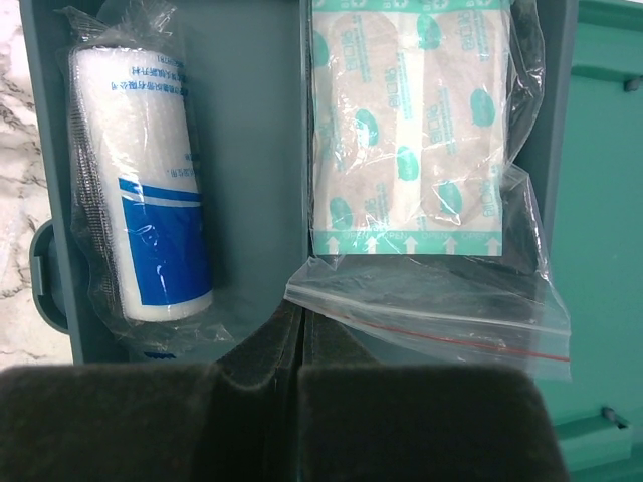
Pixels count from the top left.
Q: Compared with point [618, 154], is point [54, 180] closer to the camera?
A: Yes.
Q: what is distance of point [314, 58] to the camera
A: Approx. 13.7 centimetres.
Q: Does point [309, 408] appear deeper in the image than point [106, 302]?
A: No.
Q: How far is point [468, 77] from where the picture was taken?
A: Approx. 13.8 centimetres.
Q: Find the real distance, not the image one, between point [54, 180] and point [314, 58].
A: Approx. 9.3 centimetres.
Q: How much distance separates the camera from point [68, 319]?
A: Approx. 12.6 centimetres.
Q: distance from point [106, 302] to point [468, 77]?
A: Approx. 14.6 centimetres.
